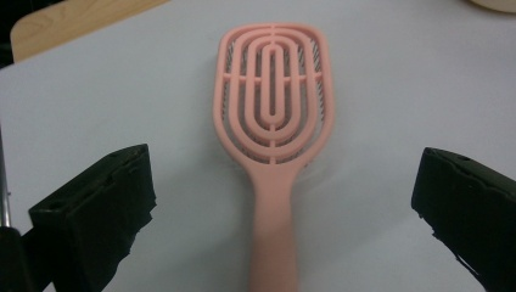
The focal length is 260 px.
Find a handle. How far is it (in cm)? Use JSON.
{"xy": [273, 276], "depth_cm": 12.7}
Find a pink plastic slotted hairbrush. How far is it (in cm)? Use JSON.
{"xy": [273, 102], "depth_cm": 16.5}
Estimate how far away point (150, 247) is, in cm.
16.3
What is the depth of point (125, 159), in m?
0.077
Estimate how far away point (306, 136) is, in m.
0.151
